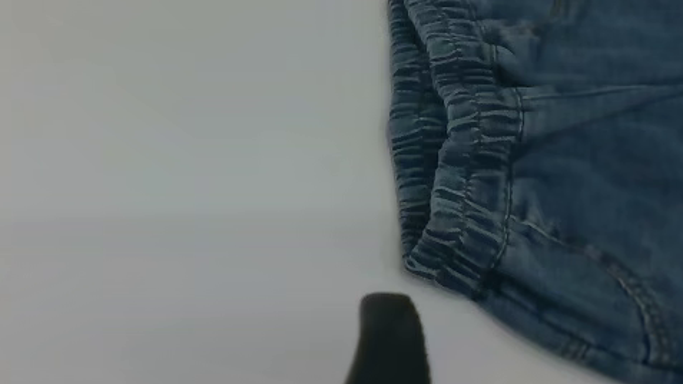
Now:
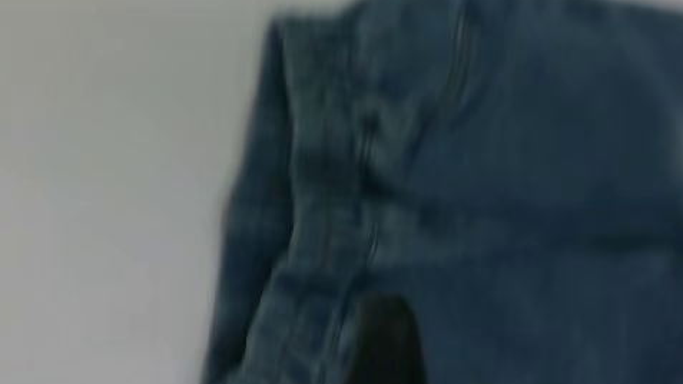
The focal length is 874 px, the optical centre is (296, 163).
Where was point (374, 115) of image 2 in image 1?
[495, 33]
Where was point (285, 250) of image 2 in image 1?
[446, 138]
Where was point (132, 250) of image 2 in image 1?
[318, 163]
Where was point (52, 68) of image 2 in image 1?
[225, 54]
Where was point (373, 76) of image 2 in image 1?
[486, 7]
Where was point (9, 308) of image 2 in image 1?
[231, 217]
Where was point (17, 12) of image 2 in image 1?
[191, 24]
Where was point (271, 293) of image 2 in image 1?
[442, 168]
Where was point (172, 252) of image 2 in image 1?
[351, 159]
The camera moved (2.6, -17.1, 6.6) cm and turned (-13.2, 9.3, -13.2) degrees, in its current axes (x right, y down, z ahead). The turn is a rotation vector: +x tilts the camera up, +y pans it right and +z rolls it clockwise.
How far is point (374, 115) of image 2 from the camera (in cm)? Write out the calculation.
In image 1: (495, 33)
Lens distortion: small
Without the rotation = (495, 33) rotated by (13.2, -9.3, 13.2) degrees = (406, -141)
Parallax in y = -141 - 115 = -256 px
Pixels from centre = -141 - 163 = -304 px
Depth = (focal length * move down - pixels from centre * move ahead) / parallax = (874 * (-17.1) - (-304) * 6.6) / (-256) = (-14945.4 - (-2006.4)) / (-256) = -12939 / (-256) = 50.5 cm
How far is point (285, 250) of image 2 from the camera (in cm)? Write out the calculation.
In image 1: (446, 138)
Lens distortion: small
Without the rotation = (446, 138) rotated by (13.2, -9.3, 13.2) degrees = (331, -46)
Parallax in y = -46 - 250 = -296 px
Pixels from centre = -46 - 163 = -209 px
Depth = (focal length * move down - pixels from centre * move ahead) / parallax = (874 * (-17.1) - (-209) * 6.6) / (-296) = (-14945.4 - (-1379.4)) / (-296) = -13566 / (-296) = 45.8 cm
